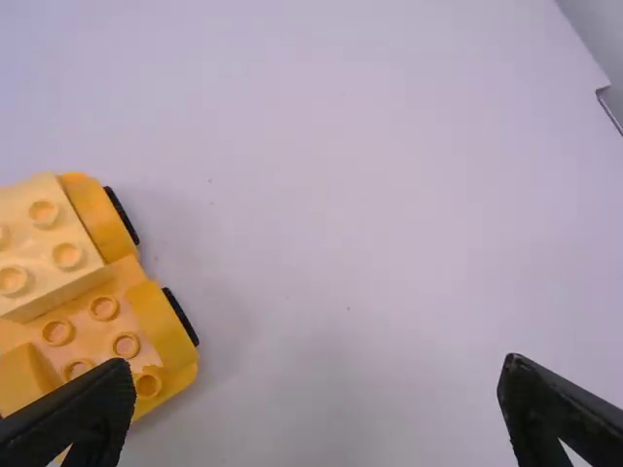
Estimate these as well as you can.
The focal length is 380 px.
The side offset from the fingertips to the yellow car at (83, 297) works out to 8 cm to the left.
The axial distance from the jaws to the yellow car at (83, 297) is 4 cm.
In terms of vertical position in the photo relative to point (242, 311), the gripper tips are further down.
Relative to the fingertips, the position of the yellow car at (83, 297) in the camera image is higher.
